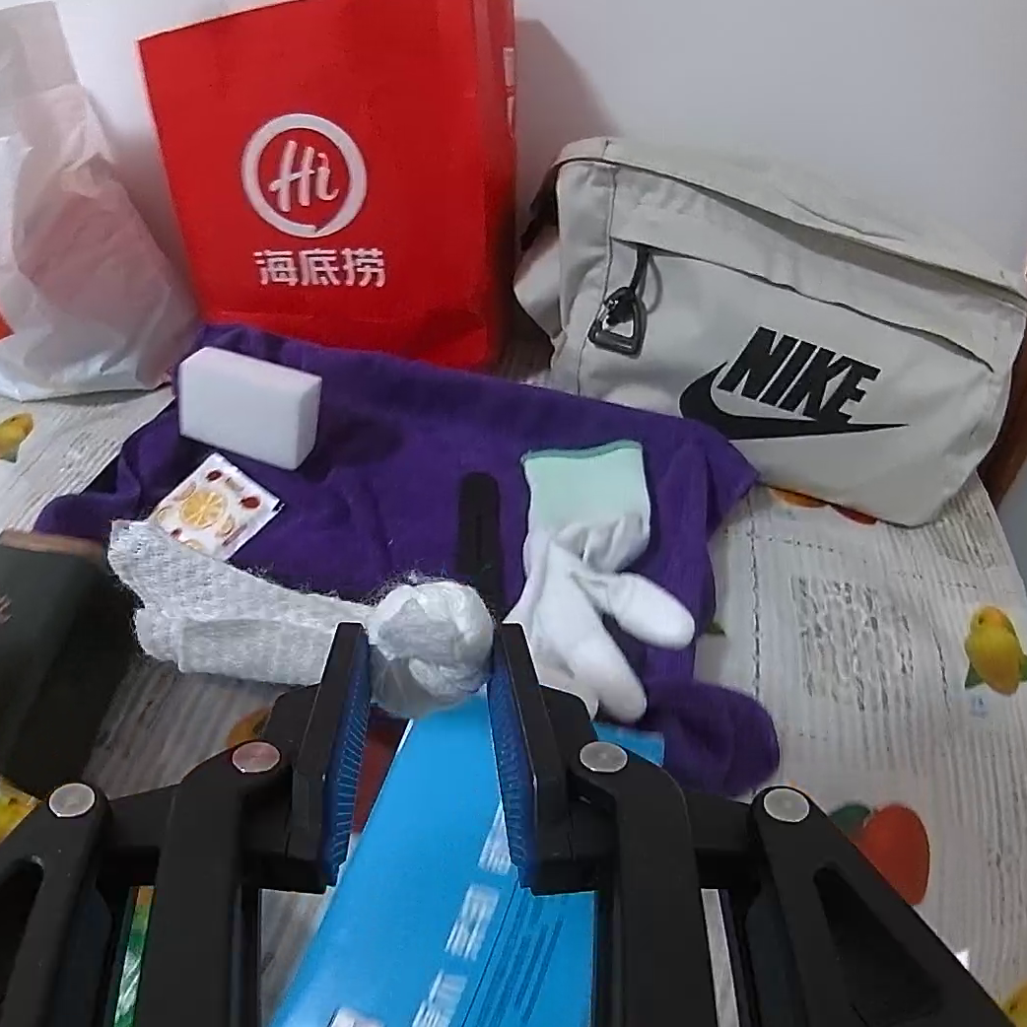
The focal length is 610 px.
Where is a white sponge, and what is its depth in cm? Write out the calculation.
Pixel: (248, 405)
Opposite edges: (233, 454), (260, 359)
Size in the image = √((260 - 233)² + (454 - 359)²) = 99 px
Real size ≈ 5.9 cm
Depth = focal length · real size / size in the image = 610 · 5.9 / 99 = 36.4 cm
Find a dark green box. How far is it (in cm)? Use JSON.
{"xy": [14, 655], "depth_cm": 20.7}
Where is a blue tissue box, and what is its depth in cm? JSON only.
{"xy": [467, 920], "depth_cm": 14.2}
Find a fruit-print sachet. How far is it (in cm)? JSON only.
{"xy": [211, 514], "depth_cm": 33.4}
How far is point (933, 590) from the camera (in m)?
0.27
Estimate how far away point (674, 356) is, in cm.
31.9
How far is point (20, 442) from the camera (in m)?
0.42
